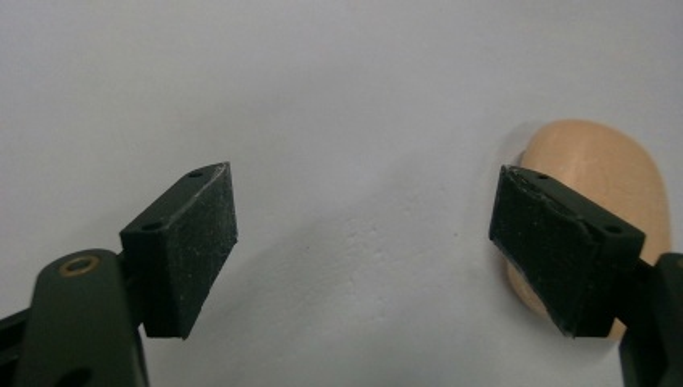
**Camera distance of the spot at (385, 57), in millimetres?**
184

**The spot at (408, 108) is how far from the camera, in millimetres?**
171

**quick q: the spot at (620, 37) under 130 mm from the cam? Write 1 for yes and 0 for no.**
0

**What is the depth value of the spot at (103, 24), in millimetres?**
173

**Depth to the spot at (126, 33), please. In millimetres, please.**
172

**Okay, the spot at (94, 212) versus the spot at (181, 278): which one's closer to the camera?**
spot at (181, 278)

